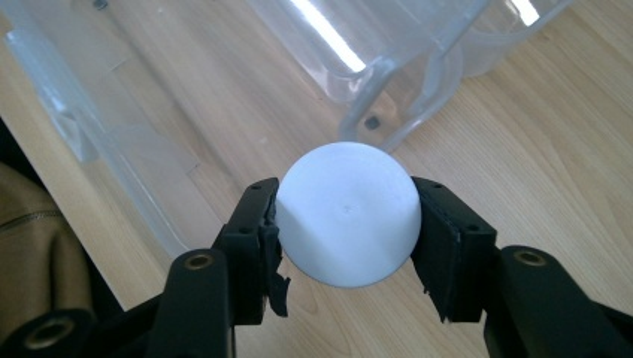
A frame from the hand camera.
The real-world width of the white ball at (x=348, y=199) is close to 3.6 centimeters.
